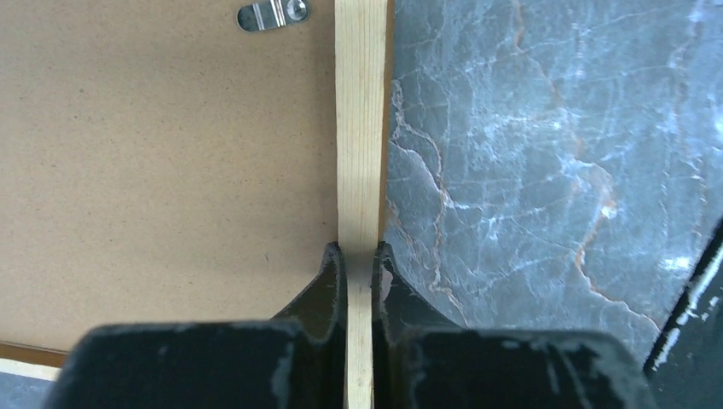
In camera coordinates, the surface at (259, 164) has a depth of 6.0 in.
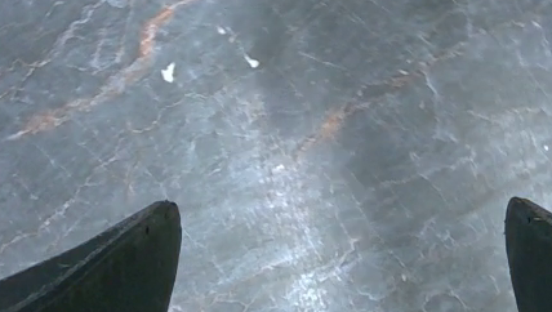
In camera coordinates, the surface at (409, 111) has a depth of 12.4 in.
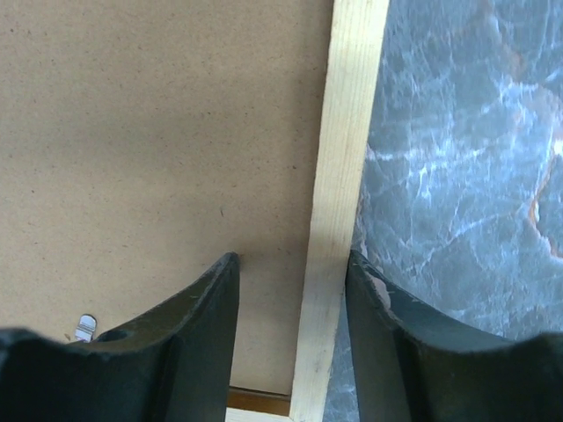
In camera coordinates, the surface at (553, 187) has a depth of 5.2 in.
